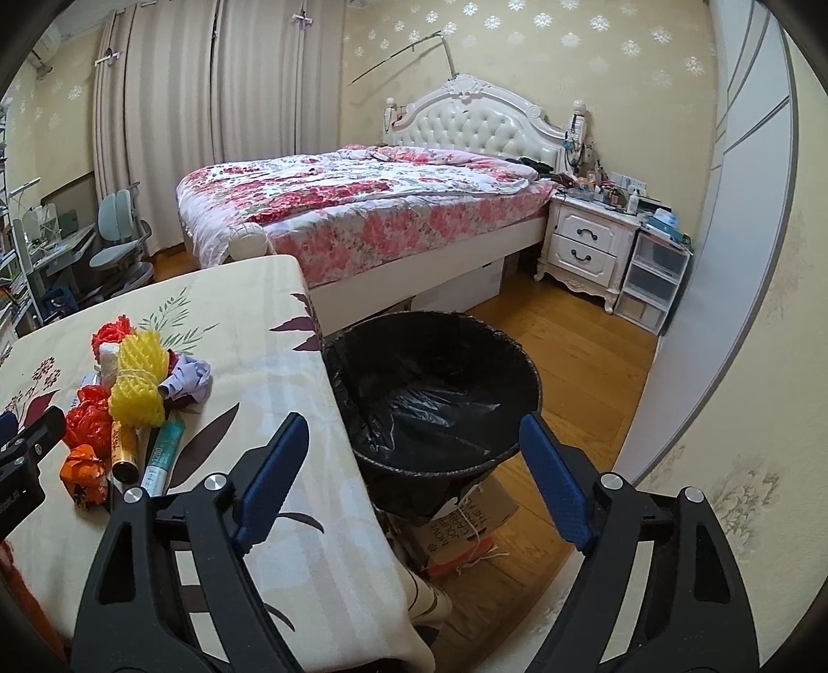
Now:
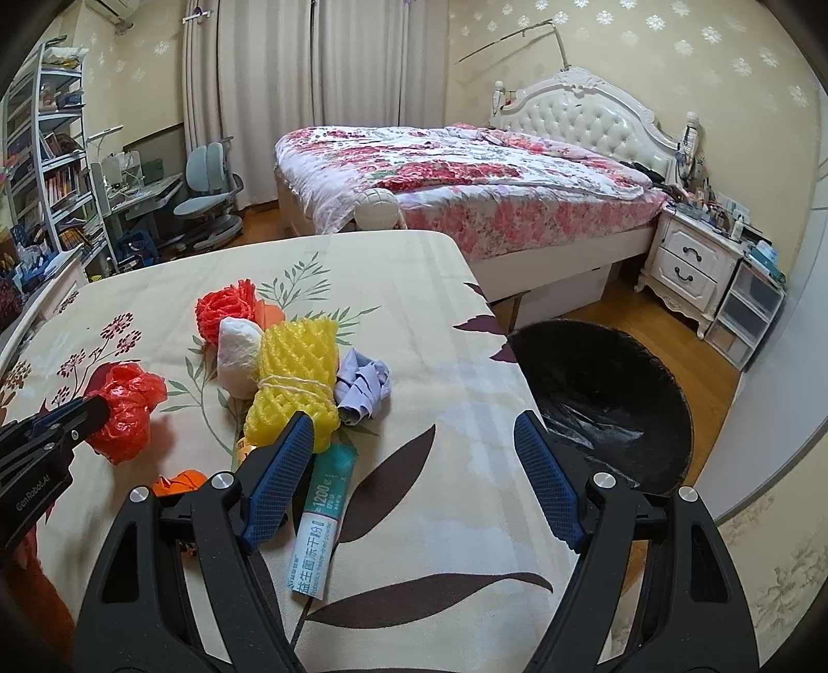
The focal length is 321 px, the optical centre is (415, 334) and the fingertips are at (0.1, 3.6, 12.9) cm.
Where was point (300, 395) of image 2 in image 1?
[134, 379]
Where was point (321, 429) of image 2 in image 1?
[146, 402]
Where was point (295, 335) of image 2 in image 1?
[132, 342]
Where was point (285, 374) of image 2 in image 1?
[127, 368]
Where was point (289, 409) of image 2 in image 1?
[126, 389]
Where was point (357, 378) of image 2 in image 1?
[177, 370]
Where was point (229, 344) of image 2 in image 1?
[106, 360]
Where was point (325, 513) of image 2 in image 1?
[158, 465]
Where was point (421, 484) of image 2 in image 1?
[222, 445]
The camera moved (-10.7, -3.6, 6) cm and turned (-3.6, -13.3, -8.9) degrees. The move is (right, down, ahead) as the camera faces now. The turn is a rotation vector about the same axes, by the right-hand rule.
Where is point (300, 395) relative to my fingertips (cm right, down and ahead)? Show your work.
Match in image 1: (134, 379)
Lens distortion: significant, but it mostly cancels in the depth
Corrected for the turn = (134, 379) rotated by (3.6, 13.3, 8.9) degrees = (244, 321)
Parallax in y = 321 − 395 = -74 px
Pixels from centre = 321 − 334 = -13 px
Depth = (focal length × move down − pixels from centre × move ahead) ÷ parallax = (321 × (-3.6) − (-13) × 6) ÷ (-74) = (-1155.6 − (-78)) ÷ (-74) = -1077.6 ÷ (-74) = 14.6 cm
Right of the camera ≈ -5.5 cm
Down from the camera ≈ 3.0 cm
From the fingertips = (right, down, depth) − fingertips = (-5.5, 3.0, 14.6) − (0.1, 3.6, 12.9) = (-5.6, -0.6, 1.7) cm
Would the fingertips close on that exact spot? no
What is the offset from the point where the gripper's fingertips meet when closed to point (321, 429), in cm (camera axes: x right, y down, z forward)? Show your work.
Match in image 1: (146, 402)
Lens distortion: significant, but it mostly cancels in the depth
Corrected for the turn = (146, 402) rotated by (3.6, 13.3, 8.9) degrees = (251, 342)
Parallax in y = 342 − 429 = -87 px
Pixels from centre = 342 − 334 = 8 px
Depth = (focal length × move down − pixels from centre × move ahead) ÷ parallax = (321 × (-3.6) − 8 × 6) ÷ (-87) = (-1155.6 − 48) ÷ (-87) = -1203.6 ÷ (-87) = 13.8 cm
Right of the camera ≈ -4.4 cm
Down from the camera ≈ 4.4 cm
From the fingertips = (right, down, depth) − fingertips = (-4.4, 4.4, 13.8) − (0.1, 3.6, 12.9) = (-4.5, 0.8, 0.9) cm
Would the fingertips close on that exact spot? maybe
